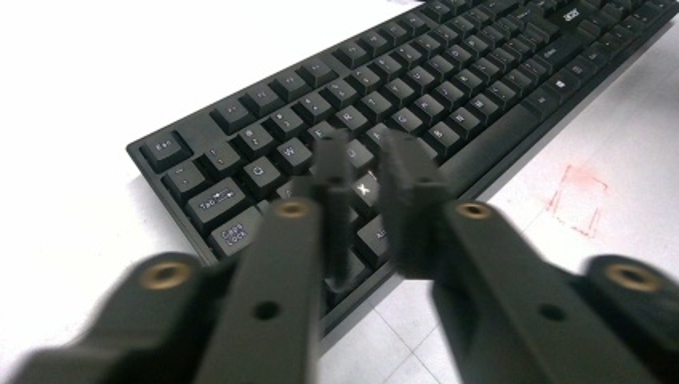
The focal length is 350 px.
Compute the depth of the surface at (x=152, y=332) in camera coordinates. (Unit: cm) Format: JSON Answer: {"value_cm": 5.2}
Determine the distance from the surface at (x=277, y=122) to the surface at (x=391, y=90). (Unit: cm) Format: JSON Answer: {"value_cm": 6.8}
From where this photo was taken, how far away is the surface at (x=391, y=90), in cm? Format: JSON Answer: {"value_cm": 19.8}
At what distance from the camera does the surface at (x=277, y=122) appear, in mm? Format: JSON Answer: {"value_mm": 177}
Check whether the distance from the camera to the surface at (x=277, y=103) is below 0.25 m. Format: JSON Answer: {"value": true}
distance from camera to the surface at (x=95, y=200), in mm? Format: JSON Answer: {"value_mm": 166}
